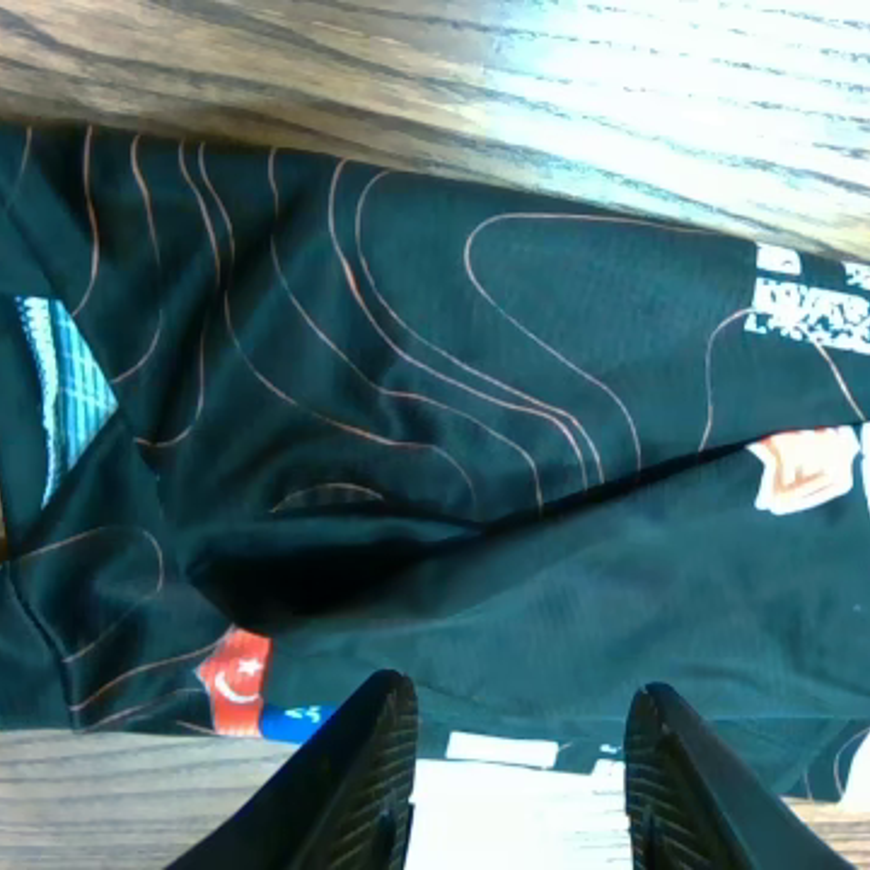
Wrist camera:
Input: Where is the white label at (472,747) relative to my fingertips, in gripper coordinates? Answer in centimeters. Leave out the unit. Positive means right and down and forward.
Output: -1.5, 10.5, 9.0
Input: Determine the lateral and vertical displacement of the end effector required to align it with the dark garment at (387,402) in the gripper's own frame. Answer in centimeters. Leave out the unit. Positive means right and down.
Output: -2.9, -0.5
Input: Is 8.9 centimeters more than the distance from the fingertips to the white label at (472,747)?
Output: no
